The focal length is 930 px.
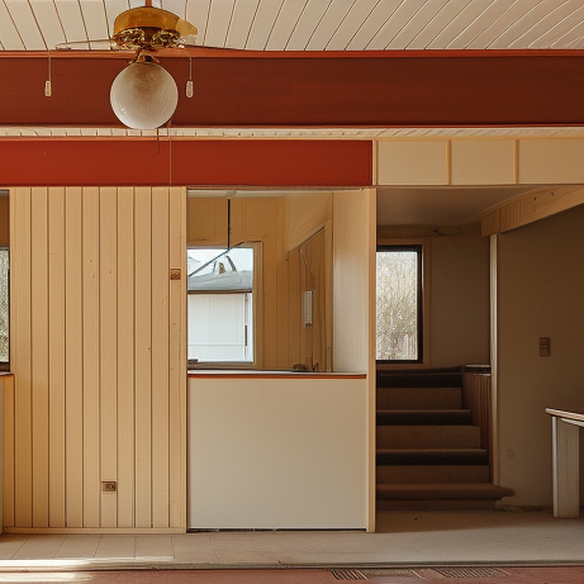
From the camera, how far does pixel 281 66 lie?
16.6ft

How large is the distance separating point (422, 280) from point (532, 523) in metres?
3.02

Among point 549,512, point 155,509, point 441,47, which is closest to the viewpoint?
point 441,47

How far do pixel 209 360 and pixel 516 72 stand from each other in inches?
222

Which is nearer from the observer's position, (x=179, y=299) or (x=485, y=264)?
(x=179, y=299)

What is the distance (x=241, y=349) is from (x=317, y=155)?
3710mm

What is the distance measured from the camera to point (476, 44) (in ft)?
16.4

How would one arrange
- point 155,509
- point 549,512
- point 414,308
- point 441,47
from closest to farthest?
point 441,47, point 155,509, point 549,512, point 414,308

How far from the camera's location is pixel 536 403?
28.3 ft

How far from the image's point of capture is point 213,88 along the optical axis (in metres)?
5.08

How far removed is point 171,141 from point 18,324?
5.70ft

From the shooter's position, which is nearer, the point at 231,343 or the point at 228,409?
the point at 228,409

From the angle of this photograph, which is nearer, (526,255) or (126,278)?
(126,278)

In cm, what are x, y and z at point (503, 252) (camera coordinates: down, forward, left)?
(-33, 869, -185)

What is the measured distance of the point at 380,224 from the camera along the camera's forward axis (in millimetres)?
9565

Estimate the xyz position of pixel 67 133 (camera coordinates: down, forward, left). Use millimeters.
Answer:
(-1122, 6571, 1594)

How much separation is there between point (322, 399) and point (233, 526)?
3.72 feet

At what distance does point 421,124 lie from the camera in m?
5.12

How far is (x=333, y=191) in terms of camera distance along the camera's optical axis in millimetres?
7719

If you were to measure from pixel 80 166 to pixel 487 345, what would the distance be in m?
4.96

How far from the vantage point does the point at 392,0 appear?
4236mm

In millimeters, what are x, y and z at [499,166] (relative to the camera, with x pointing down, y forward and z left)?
(-862, 6847, -1424)

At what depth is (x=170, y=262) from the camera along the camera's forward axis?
6.81 m
